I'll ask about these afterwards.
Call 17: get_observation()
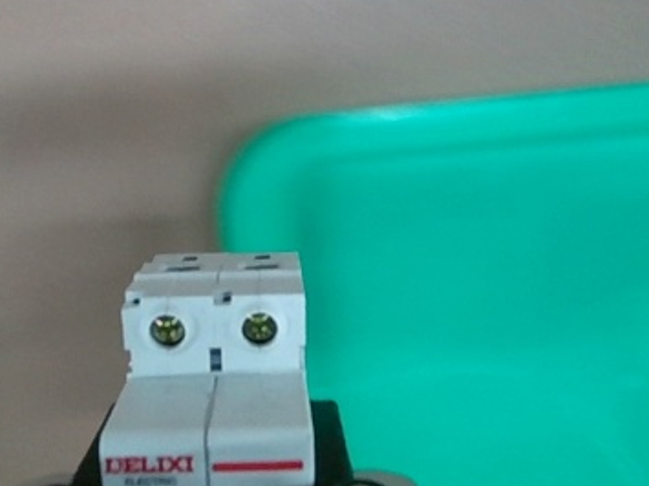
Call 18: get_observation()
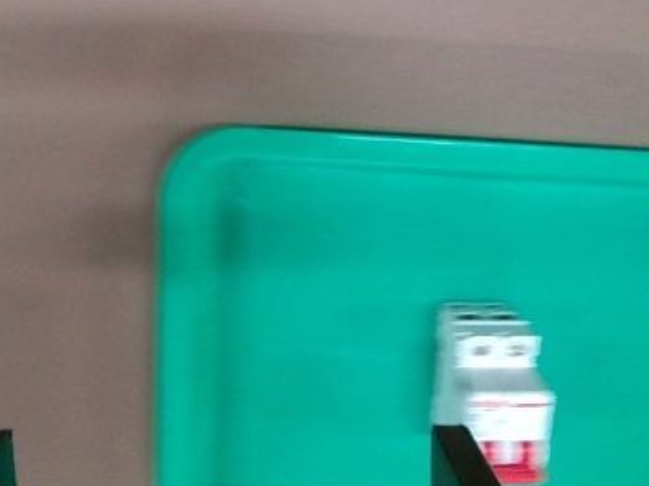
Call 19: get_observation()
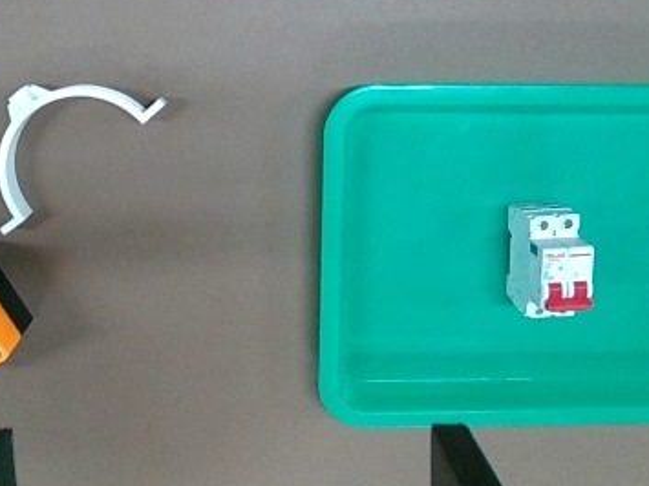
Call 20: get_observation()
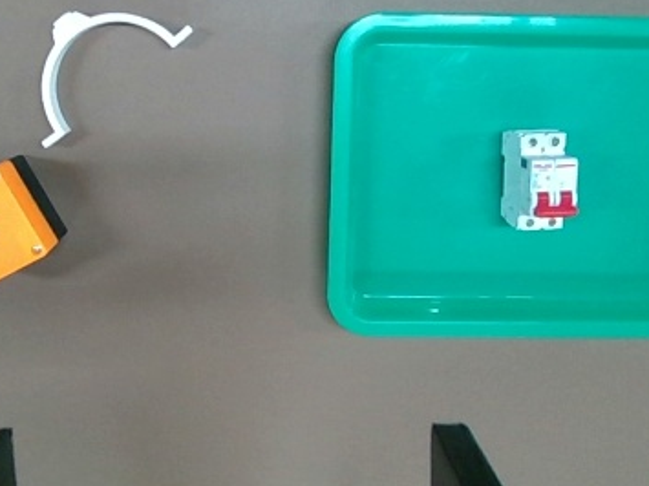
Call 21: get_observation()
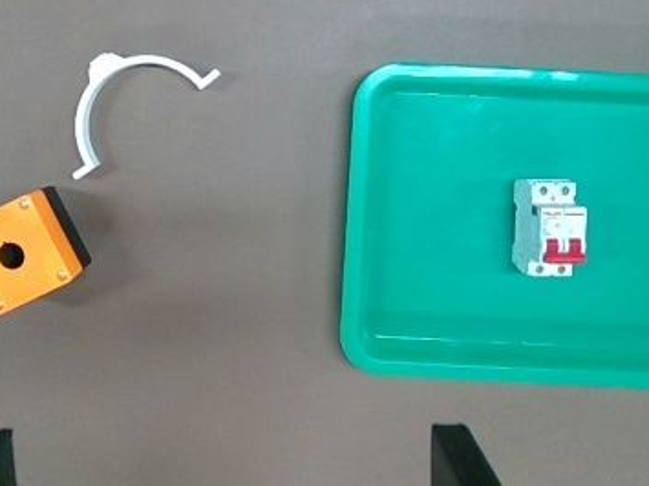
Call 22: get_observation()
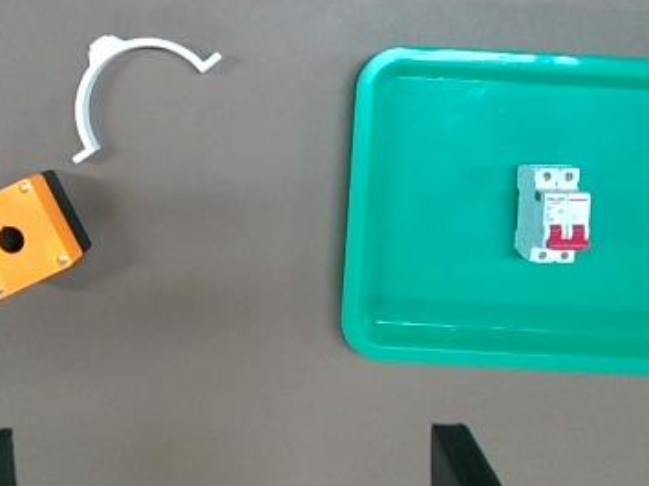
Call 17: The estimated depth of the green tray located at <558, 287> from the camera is 30.3 cm.
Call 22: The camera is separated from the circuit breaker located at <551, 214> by 55.3 cm.
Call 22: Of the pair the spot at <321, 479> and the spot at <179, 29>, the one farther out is the spot at <321, 479>.
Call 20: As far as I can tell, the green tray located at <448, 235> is 61.2 cm from the camera.
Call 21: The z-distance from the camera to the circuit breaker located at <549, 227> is 55.7 cm.
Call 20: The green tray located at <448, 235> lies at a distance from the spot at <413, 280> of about 4.9 cm.
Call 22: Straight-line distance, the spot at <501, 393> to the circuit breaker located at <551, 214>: 18.8 cm.
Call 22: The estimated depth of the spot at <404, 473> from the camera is 67.1 cm.
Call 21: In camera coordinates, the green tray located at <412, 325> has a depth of 63.8 cm.
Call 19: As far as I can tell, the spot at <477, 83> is 51.1 cm from the camera.
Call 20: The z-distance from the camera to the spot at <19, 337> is 60.8 cm.
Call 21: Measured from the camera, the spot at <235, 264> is 61.9 cm away.
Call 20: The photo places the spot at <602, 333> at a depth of 61.9 cm.
